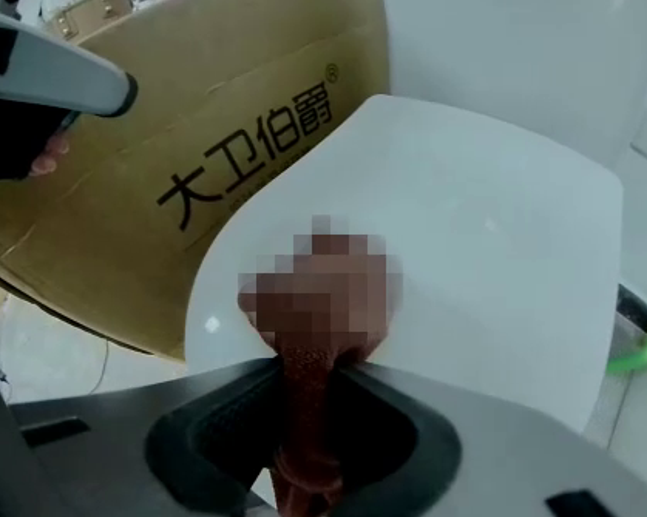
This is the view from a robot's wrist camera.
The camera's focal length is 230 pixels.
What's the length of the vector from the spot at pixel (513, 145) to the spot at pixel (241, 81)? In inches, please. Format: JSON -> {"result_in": 13.7}
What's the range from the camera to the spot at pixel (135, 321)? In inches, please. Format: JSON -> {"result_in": 12.1}
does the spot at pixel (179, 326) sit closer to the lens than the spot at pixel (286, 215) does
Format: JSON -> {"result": false}
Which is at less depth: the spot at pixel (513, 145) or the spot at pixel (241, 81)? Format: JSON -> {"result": "spot at pixel (513, 145)"}
